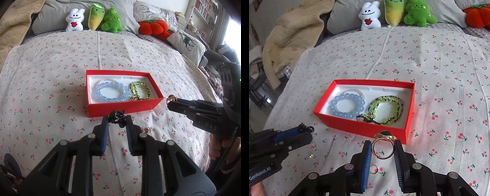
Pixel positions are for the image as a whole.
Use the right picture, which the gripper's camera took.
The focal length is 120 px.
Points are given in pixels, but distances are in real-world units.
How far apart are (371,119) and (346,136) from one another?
0.07 metres

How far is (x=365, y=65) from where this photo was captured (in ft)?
1.19

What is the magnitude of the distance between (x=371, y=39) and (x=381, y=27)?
21.1 centimetres

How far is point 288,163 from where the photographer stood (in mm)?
219

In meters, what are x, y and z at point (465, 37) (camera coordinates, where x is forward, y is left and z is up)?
(0.303, -0.342, 0.245)

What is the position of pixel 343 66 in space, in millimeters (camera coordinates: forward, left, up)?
(401, 88, 110)

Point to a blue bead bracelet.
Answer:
[347,106]

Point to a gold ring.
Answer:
(382, 148)

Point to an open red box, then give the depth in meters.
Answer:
[363, 127], 0.183 meters

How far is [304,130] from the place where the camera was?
0.544 feet

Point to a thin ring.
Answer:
(374, 169)

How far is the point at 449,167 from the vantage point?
12.8 centimetres

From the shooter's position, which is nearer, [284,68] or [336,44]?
[336,44]

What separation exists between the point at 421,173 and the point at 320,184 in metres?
0.07

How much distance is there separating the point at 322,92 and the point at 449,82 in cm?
34.1

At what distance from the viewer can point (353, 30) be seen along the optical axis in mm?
689

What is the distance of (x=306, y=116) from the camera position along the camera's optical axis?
29.9 centimetres

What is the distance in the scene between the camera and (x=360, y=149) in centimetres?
19.9

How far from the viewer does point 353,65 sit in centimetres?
38.4

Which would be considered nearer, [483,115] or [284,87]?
[483,115]

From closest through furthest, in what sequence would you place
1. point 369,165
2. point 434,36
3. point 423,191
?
1. point 423,191
2. point 369,165
3. point 434,36

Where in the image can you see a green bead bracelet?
[386,110]
